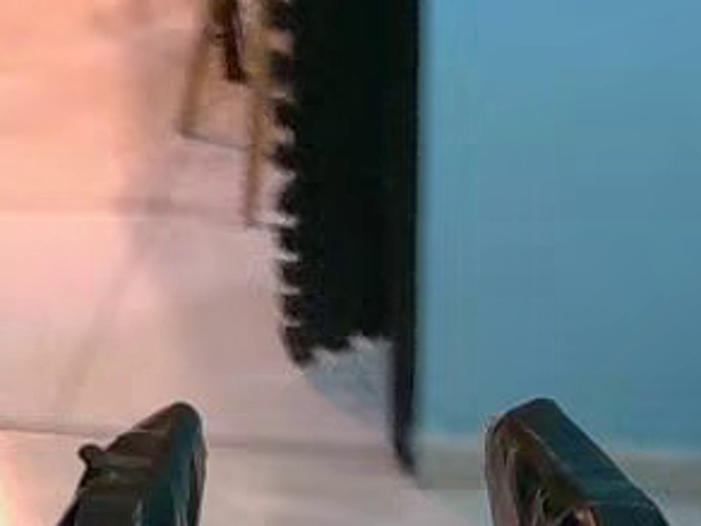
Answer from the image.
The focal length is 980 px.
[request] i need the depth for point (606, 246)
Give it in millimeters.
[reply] The camera is separated from point (606, 246) by 879 millimeters.
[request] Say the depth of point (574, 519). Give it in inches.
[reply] The camera is separated from point (574, 519) by 3.0 inches.
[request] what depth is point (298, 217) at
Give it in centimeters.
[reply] From the lens, point (298, 217) is about 108.2 centimeters away.
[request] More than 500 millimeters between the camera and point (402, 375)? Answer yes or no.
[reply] yes
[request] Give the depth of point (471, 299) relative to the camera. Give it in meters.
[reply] Point (471, 299) has a depth from the camera of 0.929 meters.
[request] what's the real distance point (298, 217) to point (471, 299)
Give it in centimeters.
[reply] distance from point (298, 217) to point (471, 299) is roughly 24.3 centimeters
